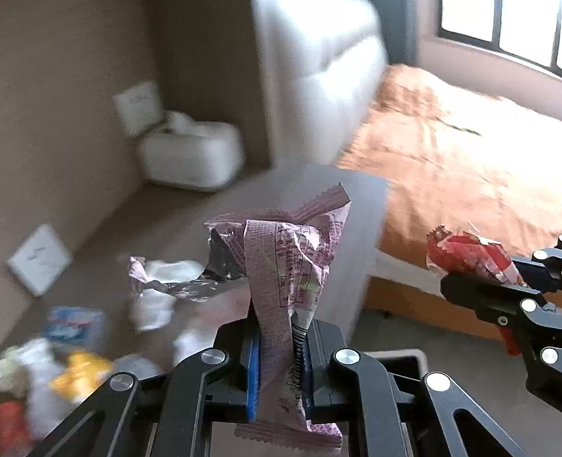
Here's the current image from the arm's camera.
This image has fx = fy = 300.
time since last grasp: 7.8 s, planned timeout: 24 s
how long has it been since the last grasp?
it's been 7.8 s since the last grasp.
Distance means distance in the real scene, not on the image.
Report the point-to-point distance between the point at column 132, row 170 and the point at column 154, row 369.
~377 mm
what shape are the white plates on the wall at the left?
they look square, with straight edges.
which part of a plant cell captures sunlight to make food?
the chloroplast
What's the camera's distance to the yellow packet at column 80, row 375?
~225 mm
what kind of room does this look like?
it looks like a bedroom, with a bed near a window.
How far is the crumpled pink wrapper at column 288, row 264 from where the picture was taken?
~96 mm
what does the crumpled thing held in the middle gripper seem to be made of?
thin plastic or foil
